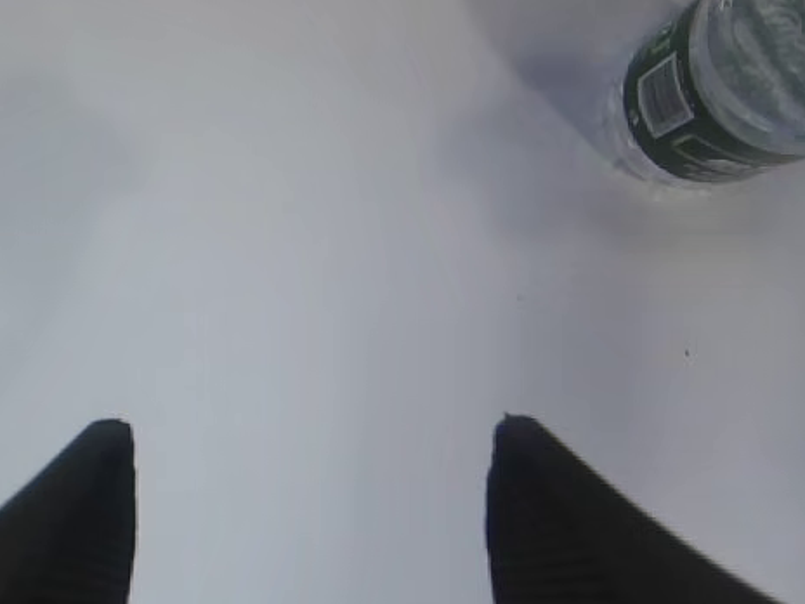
Give the distance from the end effector fingertips to the bottle.
=> 17.8 cm
